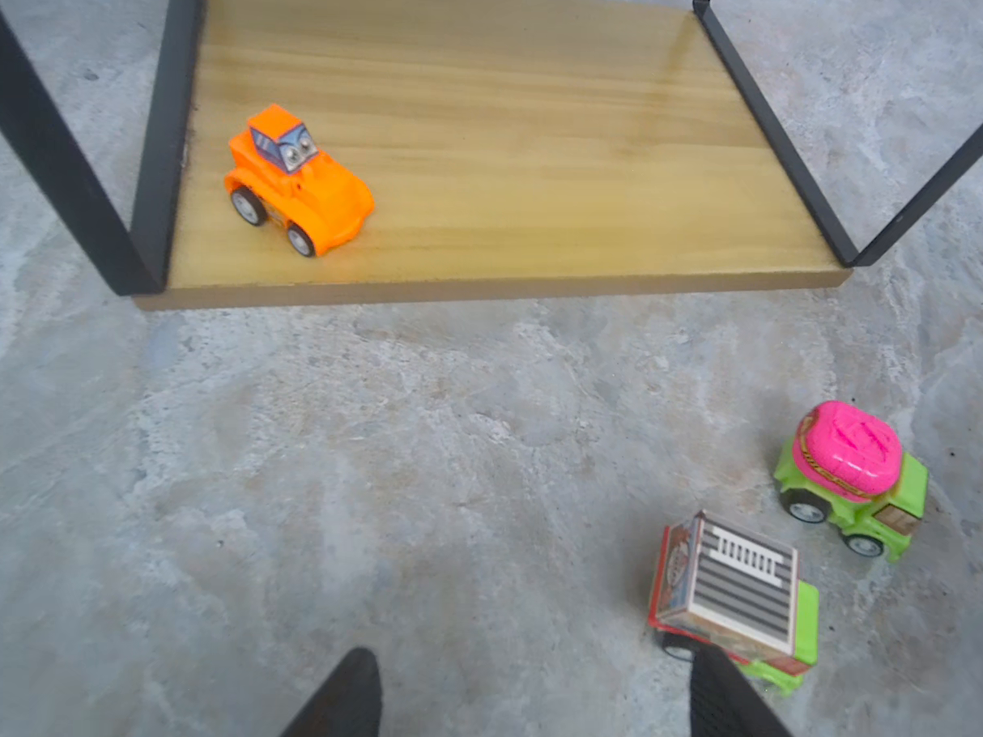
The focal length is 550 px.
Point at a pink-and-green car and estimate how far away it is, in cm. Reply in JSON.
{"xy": [847, 474], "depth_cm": 17.2}
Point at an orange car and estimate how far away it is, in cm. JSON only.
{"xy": [285, 183], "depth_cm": 17.8}
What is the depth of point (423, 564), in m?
0.16
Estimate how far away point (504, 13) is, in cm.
29.7
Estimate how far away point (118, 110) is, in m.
0.22
